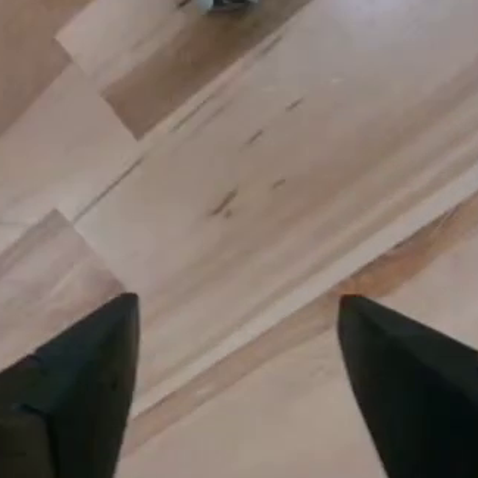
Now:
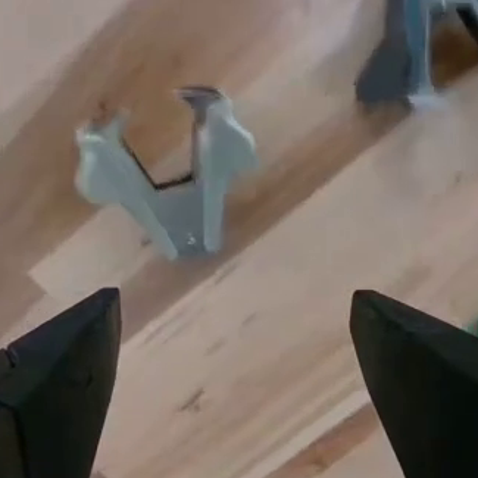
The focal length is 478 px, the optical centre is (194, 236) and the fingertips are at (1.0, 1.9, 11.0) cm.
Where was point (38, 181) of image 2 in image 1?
out of view
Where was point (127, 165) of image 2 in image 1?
out of view
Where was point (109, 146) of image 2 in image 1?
out of view
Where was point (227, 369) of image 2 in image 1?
[265, 168]
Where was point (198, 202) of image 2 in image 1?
out of view
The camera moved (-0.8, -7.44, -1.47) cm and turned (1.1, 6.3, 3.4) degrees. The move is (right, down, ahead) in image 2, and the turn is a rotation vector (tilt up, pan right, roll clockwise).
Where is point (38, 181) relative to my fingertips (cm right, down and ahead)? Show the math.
In image 1: out of view, so can't triangulate
Depth by eye ≈ 16.0 cm
Right of the camera = (x − centre x) × depth ÷ focal length = (38 − 194) × 16.0 ÷ 478 = -5.2 cm
Down from the camera = (y − centre y) × depth ÷ focal length = (181 − 236) × 16.0 ÷ 478 = -1.8 cm
Offset = (right, down, depth) − fingertips = (-5.2, -1.8, 16.0) − (1.0, 1.9, 11.0) = (-6.2, -3.7, 5.0) cm
Would closing now pinch that exact spot? no
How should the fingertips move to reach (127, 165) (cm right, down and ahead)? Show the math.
In image 1: out of view, so can't triangulate
Depth by eye ≈ 15.3 cm
Right of the camera = (x − centre x) × depth ÷ focal length = (127 − 194) × 15.3 ÷ 478 = -2.1 cm
Down from the camera = (y − centre y) × depth ÷ focal length = (165 − 236) × 15.3 ÷ 478 = -2.3 cm
Offset = (right, down, depth) − fingertips = (-2.1, -2.3, 15.3) − (1.0, 1.9, 11.0) = (-3.1, -4.2, 4.3) cm
Would closing now pinch that exact spot? no
